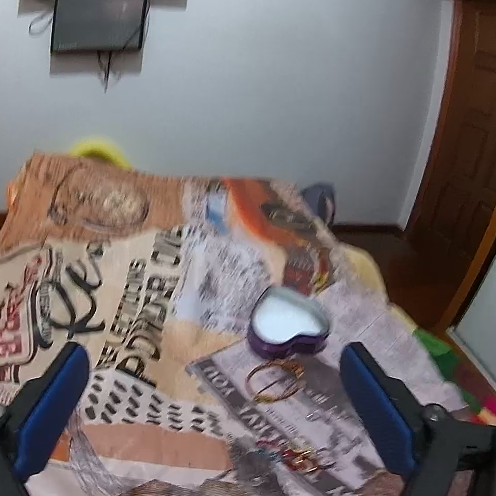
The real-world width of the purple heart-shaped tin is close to 97 millimetres.
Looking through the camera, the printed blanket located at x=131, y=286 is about 410 millimetres away.
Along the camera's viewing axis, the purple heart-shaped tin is 376 millimetres out.
